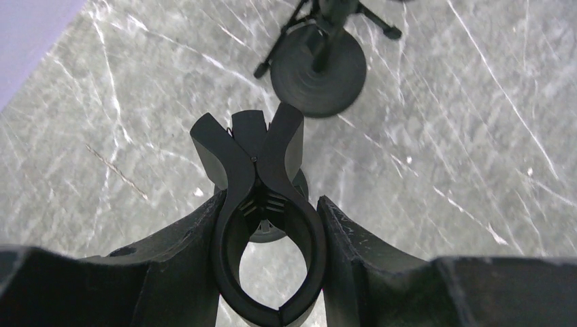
If I'm looking through this camera, how far away is the empty clip seen at (262, 184) in centimetres?
12.3 cm
What is the Euclidean distance between the point at (30, 129) and the point at (111, 209) in centimetres?
15.0 cm
If I'm looking through this camera, how far away is the point at (63, 100) in centimetres?
37.4 cm
quick q: the point at (350, 257) under 20 cm from the cam?
yes
Depth of the point at (558, 203) from the viewer in centimetres?
34.4 cm
